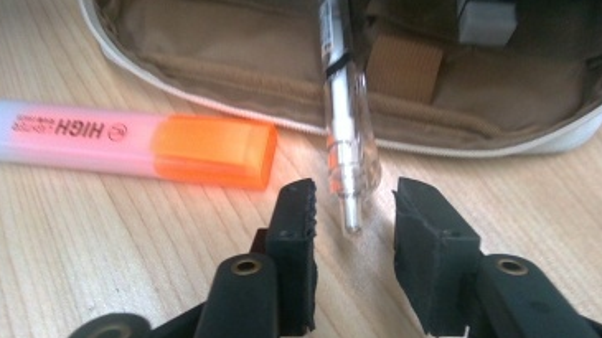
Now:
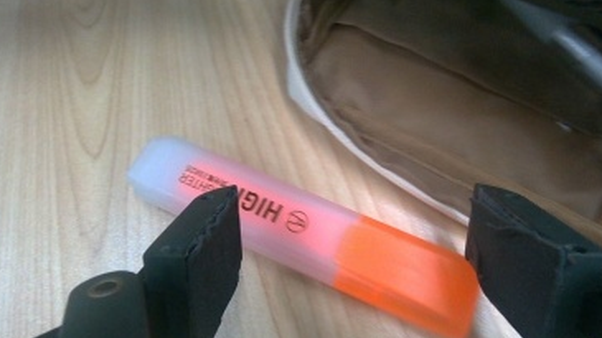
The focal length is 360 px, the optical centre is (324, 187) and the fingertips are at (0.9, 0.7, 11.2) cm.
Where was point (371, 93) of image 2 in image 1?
[173, 36]
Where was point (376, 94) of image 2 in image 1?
[177, 36]
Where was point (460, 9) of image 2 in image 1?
out of view
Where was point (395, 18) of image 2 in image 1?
out of view
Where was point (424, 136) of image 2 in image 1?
[222, 60]
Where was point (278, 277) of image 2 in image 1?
[121, 186]
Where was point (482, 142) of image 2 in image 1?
[267, 52]
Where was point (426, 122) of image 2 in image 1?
[222, 49]
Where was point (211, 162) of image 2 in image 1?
[39, 108]
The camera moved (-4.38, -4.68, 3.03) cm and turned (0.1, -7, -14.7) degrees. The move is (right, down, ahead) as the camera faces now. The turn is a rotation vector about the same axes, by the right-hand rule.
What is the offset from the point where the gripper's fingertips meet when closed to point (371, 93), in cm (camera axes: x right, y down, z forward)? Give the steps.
Same point in image 1: (173, 36)
Lens distortion: small
With the camera's turn undone = (173, 36) rotated by (-0.1, 7, 14.7) degrees = (263, 15)
Parallax in x = 263 - 371 = -108 px
Pixels from centre = 263 - 324 = -61 px
Depth = (focal length · move right - pixels from centre · move ahead) / parallax = (360 · (-4.38) - (-61) · 3.03) / (-108) = (-1576.8 - (-184.83)) / (-108) = -1391.97 / (-108) = 12.9 cm
Right of the camera = (x - centre x) · depth / focal length = (371 - 324) · 12.9 / 360 = 1.7 cm
Down from the camera = (y - centre y) · depth / focal length = (93 - 187) · 12.9 / 360 = -3.4 cm
Offset = (right, down, depth) - fingertips = (1.7, -3.4, 12.9) - (0.9, 0.7, 11.2) = (0.8, -4.1, 1.7) cm
Between the fingers? no
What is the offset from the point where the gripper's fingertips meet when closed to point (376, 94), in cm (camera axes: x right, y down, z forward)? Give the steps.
Same point in image 1: (177, 36)
Lens distortion: small
With the camera's turn undone = (177, 36) rotated by (-0.1, 7, 14.7) degrees = (267, 16)
Parallax in x = 267 - 376 = -109 px
Pixels from centre = 267 - 324 = -57 px
Depth = (focal length · move right - pixels from centre · move ahead) / parallax = (360 · (-4.38) - (-57) · 3.03) / (-109) = (-1576.8 - (-172.71)) / (-109) = -1404.09 / (-109) = 12.9 cm
Right of the camera = (x - centre x) · depth / focal length = (376 - 324) · 12.9 / 360 = 1.9 cm
Down from the camera = (y - centre y) · depth / focal length = (94 - 187) · 12.9 / 360 = -3.3 cm
Offset = (right, down, depth) - fingertips = (1.9, -3.3, 12.9) - (0.9, 0.7, 11.2) = (1.0, -4.0, 1.7) cm
Between the fingers? no
